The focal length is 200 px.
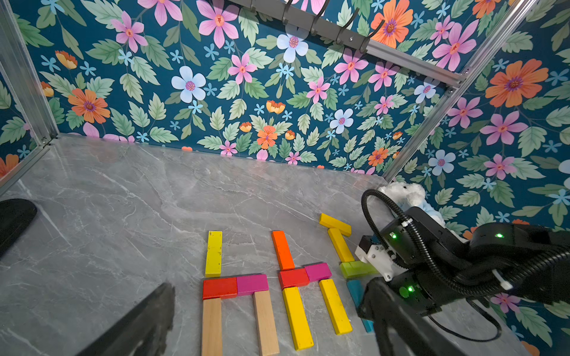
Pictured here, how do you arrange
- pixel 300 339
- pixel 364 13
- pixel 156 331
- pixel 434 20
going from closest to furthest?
pixel 156 331, pixel 300 339, pixel 364 13, pixel 434 20

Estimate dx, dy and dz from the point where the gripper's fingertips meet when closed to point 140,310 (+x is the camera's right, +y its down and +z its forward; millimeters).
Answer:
(-49, -6, -22)

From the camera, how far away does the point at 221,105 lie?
1.913 feet

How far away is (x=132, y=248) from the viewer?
0.375 metres

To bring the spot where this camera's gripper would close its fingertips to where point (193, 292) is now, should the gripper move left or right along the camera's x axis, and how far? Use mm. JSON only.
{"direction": "left", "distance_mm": 146}

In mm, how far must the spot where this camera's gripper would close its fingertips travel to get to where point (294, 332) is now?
321

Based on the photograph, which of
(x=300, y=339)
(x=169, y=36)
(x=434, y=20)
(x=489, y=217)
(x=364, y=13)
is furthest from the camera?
(x=489, y=217)

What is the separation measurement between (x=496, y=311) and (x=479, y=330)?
0.163 m

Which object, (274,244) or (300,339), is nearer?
(300,339)

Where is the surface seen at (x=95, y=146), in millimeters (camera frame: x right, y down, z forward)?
(-478, -82, 528)

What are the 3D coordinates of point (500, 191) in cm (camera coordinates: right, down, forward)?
(65.4, 3.3, 57.8)

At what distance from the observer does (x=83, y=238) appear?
0.363 m

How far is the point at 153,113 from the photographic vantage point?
56.2 cm

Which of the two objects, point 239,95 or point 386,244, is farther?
point 239,95

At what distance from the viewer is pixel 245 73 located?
0.540m

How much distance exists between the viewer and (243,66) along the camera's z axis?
0.530 metres

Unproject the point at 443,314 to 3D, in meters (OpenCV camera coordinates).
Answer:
(0.400, 0.302, 0.471)

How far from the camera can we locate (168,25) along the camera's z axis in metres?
0.450

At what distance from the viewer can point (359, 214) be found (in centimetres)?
64.9

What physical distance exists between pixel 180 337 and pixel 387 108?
79.3 centimetres

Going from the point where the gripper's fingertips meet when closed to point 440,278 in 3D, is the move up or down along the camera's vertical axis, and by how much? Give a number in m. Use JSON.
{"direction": "down", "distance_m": 0.073}

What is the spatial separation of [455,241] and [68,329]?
550 mm

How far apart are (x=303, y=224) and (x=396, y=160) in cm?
55.5

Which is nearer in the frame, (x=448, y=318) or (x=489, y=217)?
(x=448, y=318)

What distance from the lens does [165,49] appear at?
476 mm

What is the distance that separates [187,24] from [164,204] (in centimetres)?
39.2

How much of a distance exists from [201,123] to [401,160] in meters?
0.783
